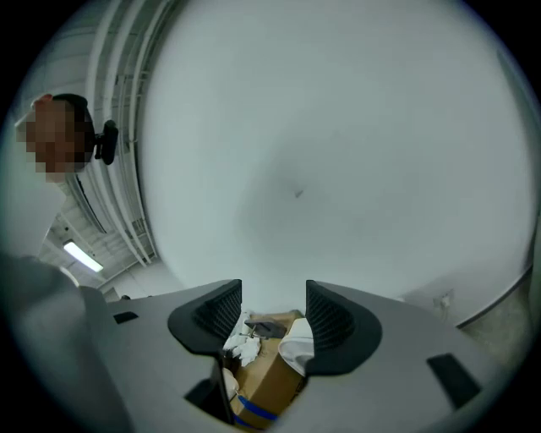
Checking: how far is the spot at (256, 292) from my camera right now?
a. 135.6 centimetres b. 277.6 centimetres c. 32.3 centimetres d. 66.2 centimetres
d.
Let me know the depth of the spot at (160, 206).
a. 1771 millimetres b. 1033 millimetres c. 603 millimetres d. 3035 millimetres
b.
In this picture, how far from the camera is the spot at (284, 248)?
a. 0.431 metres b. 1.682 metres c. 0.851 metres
a.
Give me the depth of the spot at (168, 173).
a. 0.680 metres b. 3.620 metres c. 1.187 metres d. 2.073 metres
a.
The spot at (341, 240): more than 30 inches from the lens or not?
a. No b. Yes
a.
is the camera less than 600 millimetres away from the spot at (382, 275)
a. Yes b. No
a.
